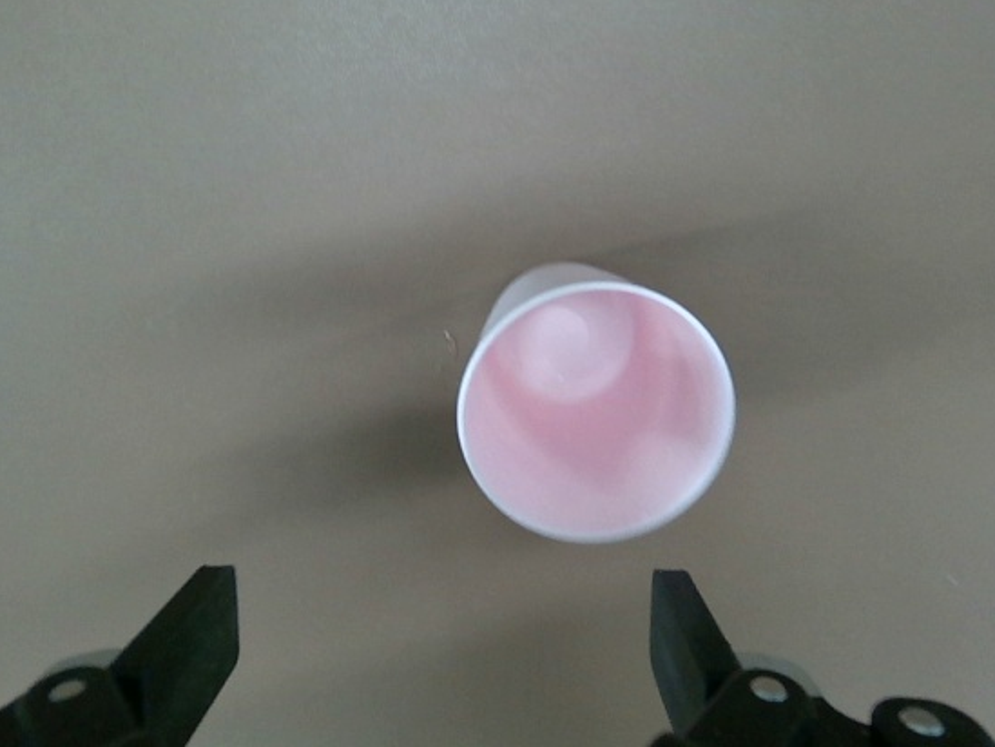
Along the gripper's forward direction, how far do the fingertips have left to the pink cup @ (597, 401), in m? 0.106m
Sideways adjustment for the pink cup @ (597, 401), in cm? right 5.0cm
